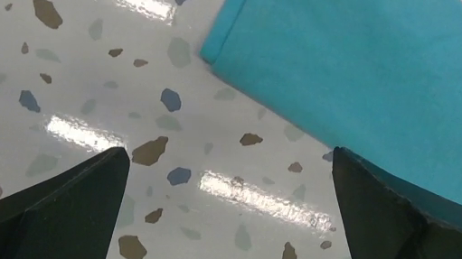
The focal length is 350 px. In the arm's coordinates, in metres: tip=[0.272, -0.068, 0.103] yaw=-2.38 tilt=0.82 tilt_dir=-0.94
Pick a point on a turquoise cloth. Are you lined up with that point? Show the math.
Turquoise cloth: pixel (339, 30)
Spot straight below the gripper: (215, 128)
Error right in the picture ≈ 0.085 m
Error up in the picture ≈ 0.068 m
Picture right, in the arm's axes = (cos(yaw), sin(yaw)) = (cos(-2.38), sin(-2.38)) = (-0.724, -0.690)
Picture up, in the arm's axes = (-sin(yaw), cos(yaw)) = (0.690, -0.724)
Move = error right × picture right + error up × picture up = 0.085 × (-0.724, -0.690) + 0.068 × (0.690, -0.724) = (-0.015, -0.108) m
Target = tip + move = (0.272, -0.068) + (-0.015, -0.108) = (0.257, -0.176) m
Length of the move = √((-0.015)² + (-0.108)²) = 0.109 m
Lined up (within 0.02 m)? 0.109 ≥ 0.02, so no
